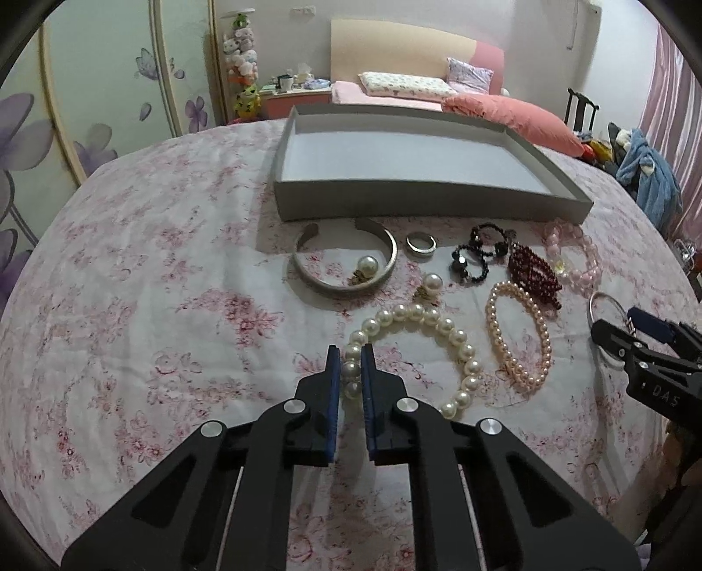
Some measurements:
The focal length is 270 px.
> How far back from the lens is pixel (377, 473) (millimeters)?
98 millimeters.
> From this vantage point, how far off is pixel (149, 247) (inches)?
6.9 inches or so.
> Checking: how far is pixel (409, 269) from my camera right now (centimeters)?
17.0 centimeters from the camera.
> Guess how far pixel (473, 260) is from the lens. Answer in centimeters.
Approximately 17.7 centimeters.
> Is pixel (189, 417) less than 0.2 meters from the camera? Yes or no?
yes
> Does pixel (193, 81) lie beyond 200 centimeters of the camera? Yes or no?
no
